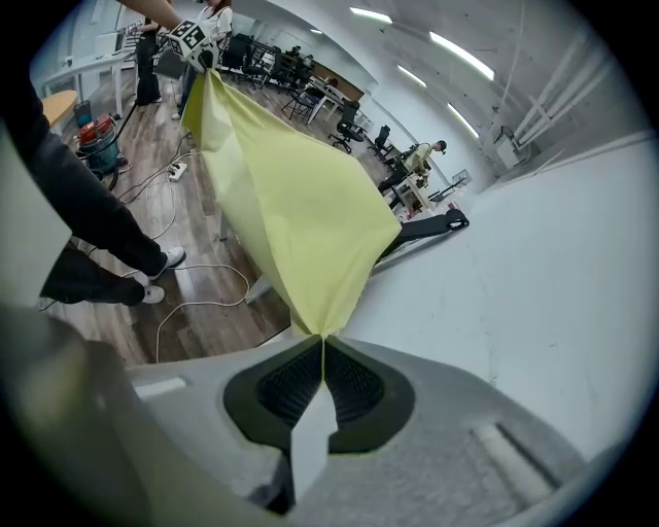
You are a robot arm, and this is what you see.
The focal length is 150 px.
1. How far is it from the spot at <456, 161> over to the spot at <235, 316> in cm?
666.8 cm
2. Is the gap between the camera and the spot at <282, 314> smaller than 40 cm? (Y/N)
N
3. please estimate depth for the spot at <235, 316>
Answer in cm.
85.8 cm
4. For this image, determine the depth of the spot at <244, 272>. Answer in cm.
100.5 cm
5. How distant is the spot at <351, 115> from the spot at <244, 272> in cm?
380.0 cm
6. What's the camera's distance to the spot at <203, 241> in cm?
89.7 cm
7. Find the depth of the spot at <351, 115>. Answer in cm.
265.8 cm
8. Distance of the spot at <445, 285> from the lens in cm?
41.4 cm
